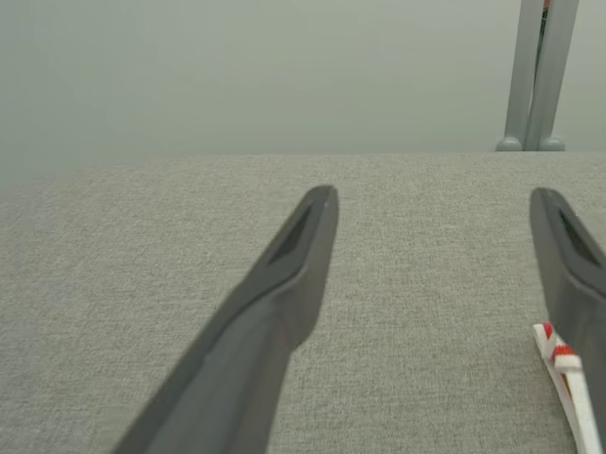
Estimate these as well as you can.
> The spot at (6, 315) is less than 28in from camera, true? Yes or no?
yes
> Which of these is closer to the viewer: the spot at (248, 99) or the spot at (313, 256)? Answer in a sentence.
Comparing the spot at (248, 99) and the spot at (313, 256), the smaller distance from the camera belongs to the spot at (313, 256).
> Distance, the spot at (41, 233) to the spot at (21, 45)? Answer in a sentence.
Going straight from the spot at (41, 233) to the spot at (21, 45) covers 18.7in.
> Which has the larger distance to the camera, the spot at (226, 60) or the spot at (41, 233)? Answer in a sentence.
Of the spot at (226, 60) and the spot at (41, 233), the one with the larger depth is the spot at (226, 60).
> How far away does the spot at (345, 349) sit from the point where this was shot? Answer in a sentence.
The estimated depth of the spot at (345, 349) from the camera is 9.3in.
